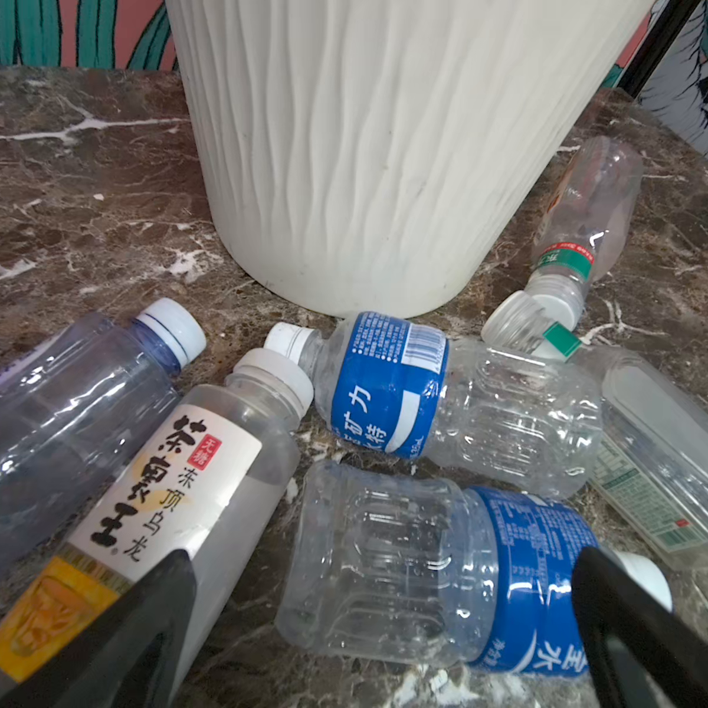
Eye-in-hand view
### In photo terms, if a rope tied to the green-labelled bottle at (585,208) is pulled leftwards, does the green-labelled bottle at (585,208) move away from the centre or toward the centre?
Toward the centre

### From this camera angle, which side of the blue-labelled bottle at (438,583) should you avoid searching to find the green-labelled bottle at (585,208): left or right?
Left

### To shift a zoomed-in viewing window from the tea bottle at (168,491) over to the blue-labelled bottle at (438,583), would the window move right or left?
Right

### If depth keying removed only the more distant of the tea bottle at (168,491) and the green-labelled bottle at (585,208), would the green-labelled bottle at (585,208) disappear from the picture?
Yes

### If the camera image were mistakenly flipped horizontally, would the tea bottle at (168,491) appear to the left or right of the gripper?
Right

